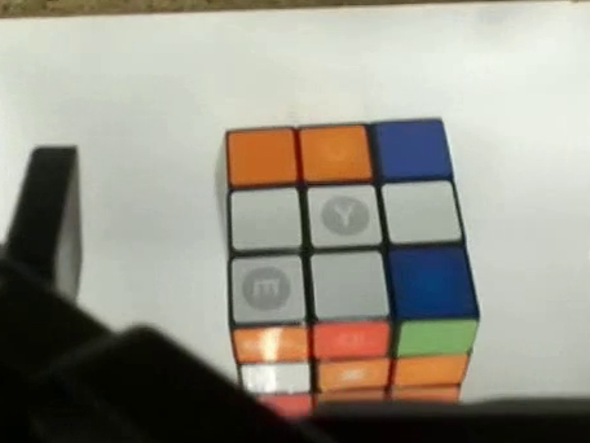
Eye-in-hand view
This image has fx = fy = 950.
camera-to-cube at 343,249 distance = 224 millimetres
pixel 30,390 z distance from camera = 93 millimetres
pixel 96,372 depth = 90 millimetres
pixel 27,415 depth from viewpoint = 96 millimetres
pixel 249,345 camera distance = 220 millimetres
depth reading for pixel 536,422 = 98 millimetres
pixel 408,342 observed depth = 221 millimetres
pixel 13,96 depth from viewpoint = 229 millimetres
